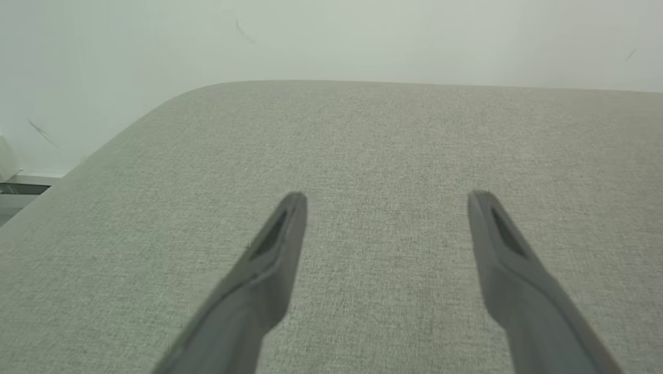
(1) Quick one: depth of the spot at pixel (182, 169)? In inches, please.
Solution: ~13.5 in.
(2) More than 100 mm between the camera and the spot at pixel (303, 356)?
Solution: Yes.
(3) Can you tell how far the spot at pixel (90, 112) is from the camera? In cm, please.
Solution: ~79.4 cm.
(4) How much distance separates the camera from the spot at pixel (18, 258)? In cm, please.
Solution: ~28.4 cm.
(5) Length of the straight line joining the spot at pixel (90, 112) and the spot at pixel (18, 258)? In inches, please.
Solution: ~23.3 in.
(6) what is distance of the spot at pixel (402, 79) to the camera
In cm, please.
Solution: ~63.3 cm.
